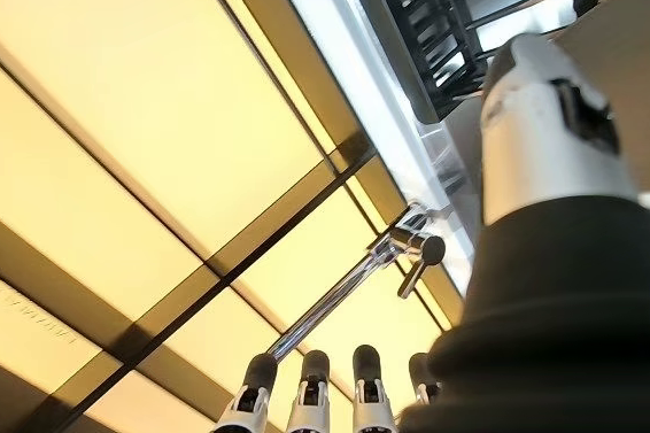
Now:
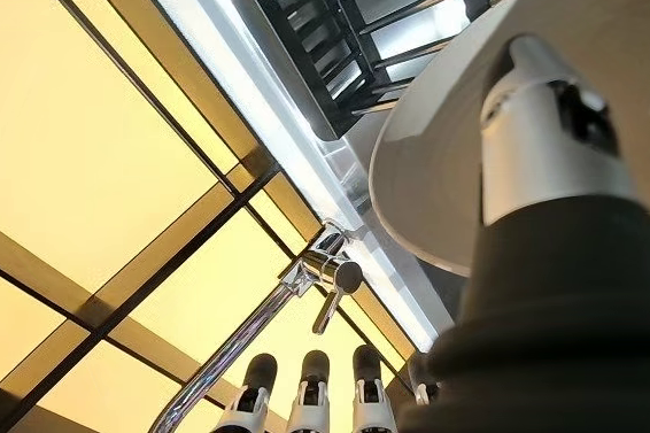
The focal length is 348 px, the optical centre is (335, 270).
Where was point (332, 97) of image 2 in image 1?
[437, 84]
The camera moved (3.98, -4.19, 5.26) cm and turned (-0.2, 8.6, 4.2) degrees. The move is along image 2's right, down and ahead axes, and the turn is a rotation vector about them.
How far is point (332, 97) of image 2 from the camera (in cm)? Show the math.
Match in image 1: (437, 84)
Lens distortion: small
Corrected for the turn = (437, 84) rotated by (0.2, -8.6, -4.2) degrees = (369, 83)
Disparity in x = 369 - 332 = 37 px
Pixels from centre = 369 - 335 = 34 px
Depth = (focal length * move right - pixels from centre * move ahead) / disparity = (348 * 3.98 - 34 * 5.26) / 37 = (1385.04 - 178.84) / 37 = 1206.2 / 37 = 32.6 cm
